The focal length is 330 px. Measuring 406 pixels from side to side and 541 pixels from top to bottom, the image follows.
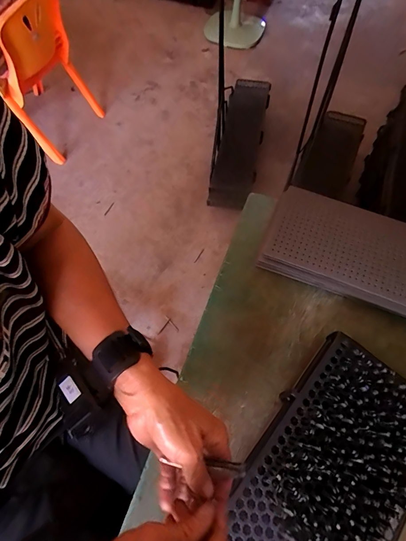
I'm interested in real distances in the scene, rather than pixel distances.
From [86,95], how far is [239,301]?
124.6 cm

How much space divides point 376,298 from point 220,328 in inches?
8.64

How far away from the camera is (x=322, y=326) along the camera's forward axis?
46.5cm

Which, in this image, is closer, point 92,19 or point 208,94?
point 208,94

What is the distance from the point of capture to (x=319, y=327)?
18.28 inches

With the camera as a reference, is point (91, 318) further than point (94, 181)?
No

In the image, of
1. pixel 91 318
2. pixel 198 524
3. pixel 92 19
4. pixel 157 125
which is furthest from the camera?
pixel 92 19

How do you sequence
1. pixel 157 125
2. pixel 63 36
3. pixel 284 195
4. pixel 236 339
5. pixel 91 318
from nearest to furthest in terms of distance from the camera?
1. pixel 91 318
2. pixel 236 339
3. pixel 284 195
4. pixel 63 36
5. pixel 157 125

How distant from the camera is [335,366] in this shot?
0.373 m

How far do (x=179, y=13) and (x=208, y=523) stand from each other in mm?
1997

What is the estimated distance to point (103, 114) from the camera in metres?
1.370

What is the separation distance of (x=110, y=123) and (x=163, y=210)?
516mm

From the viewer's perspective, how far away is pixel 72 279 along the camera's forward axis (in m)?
0.317

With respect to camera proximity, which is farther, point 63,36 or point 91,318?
point 63,36

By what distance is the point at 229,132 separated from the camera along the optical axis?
47.47 inches

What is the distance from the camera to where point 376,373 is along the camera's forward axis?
0.360 metres

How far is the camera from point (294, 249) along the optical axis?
47.9 cm

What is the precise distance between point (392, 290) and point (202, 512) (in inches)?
14.37

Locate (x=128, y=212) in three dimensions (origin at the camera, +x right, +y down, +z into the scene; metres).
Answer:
(-0.265, -0.208, 1.176)

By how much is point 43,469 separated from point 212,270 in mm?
810

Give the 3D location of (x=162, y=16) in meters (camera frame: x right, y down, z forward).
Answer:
(-0.203, -1.258, 1.628)

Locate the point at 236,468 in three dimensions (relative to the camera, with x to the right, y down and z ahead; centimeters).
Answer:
(2.9, 17.2, 28.6)

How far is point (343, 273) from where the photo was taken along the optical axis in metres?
0.463
